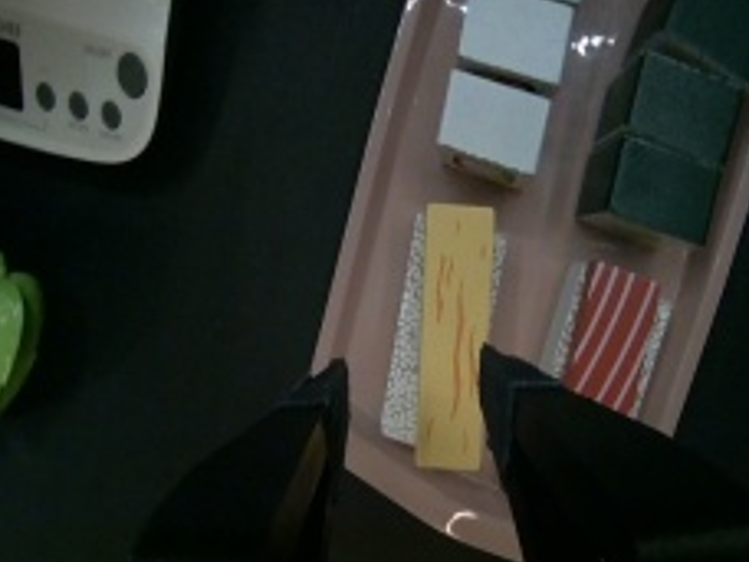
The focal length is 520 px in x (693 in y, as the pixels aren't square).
Q: camera to the pink tray seen at (389, 277) distance pls
Give it in mm.
A: 229 millimetres
Q: the yellow block seen at (451, 330) how wide
Give it in mm.
A: 24 millimetres
Q: What is the depth value of the yellow block seen at (451, 330)? Give it in mm.
A: 199 millimetres
